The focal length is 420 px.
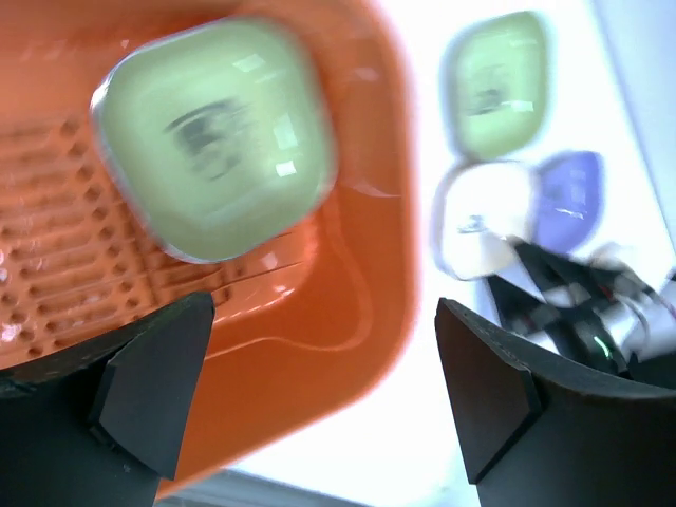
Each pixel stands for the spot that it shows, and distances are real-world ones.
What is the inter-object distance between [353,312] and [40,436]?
0.285m

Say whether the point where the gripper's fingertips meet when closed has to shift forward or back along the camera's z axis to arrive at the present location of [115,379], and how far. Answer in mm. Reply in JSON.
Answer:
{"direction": "back", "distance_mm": 63}

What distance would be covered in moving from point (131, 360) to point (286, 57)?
234 mm

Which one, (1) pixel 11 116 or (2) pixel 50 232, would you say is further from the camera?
(2) pixel 50 232

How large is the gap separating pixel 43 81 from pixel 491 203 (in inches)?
18.91

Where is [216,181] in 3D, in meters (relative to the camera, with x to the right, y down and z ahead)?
(-0.085, -0.053, 0.289)

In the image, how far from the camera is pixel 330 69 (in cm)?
27.1

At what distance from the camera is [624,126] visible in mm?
628

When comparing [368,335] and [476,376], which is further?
[368,335]

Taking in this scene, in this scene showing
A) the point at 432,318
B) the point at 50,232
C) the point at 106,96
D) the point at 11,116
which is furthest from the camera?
the point at 432,318

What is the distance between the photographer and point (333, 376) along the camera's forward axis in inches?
12.40

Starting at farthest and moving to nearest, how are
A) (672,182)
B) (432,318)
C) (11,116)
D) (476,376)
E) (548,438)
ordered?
(672,182) → (432,318) → (11,116) → (476,376) → (548,438)

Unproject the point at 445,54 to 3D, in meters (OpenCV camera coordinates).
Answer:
(0.113, -0.214, 0.435)

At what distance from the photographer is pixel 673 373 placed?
0.380m

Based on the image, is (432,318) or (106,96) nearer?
(106,96)

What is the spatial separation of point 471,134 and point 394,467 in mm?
487

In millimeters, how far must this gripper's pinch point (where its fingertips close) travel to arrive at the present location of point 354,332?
191

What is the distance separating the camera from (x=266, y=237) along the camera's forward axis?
0.307 m

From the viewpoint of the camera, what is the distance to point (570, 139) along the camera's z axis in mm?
577

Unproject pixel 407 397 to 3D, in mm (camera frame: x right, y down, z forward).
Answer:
(97, 198, 584)

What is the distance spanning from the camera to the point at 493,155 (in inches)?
20.06

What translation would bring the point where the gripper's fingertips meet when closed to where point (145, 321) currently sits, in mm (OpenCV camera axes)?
(-46, 1, -37)

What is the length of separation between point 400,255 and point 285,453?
0.348 meters

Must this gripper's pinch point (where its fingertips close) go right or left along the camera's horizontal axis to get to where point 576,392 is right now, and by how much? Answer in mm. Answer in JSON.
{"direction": "right", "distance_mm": 43}

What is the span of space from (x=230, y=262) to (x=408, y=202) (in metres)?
0.185

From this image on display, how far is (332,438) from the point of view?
0.540 m

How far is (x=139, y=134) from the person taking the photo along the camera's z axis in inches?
9.85
